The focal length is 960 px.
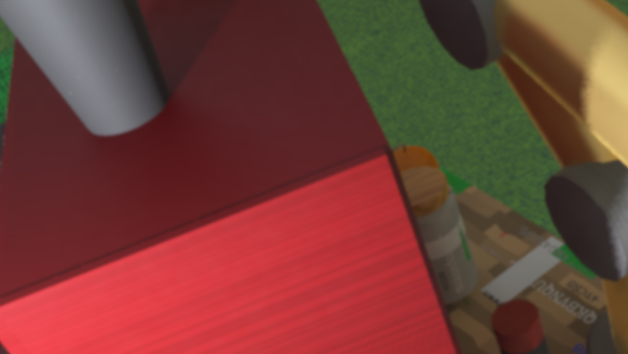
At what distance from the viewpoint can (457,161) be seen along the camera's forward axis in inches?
104.65

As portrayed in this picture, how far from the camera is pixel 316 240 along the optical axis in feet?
1.441

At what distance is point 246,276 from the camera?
0.443 m

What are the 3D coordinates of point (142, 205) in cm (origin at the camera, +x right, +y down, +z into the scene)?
(-7.9, 1.4, 45.2)

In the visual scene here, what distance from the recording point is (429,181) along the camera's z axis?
86.8cm

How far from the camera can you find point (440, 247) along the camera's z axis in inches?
34.40

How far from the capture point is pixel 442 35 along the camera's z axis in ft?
2.330

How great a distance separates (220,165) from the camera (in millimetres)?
458

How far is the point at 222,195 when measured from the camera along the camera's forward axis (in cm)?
43.8

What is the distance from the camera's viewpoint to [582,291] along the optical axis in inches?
34.59
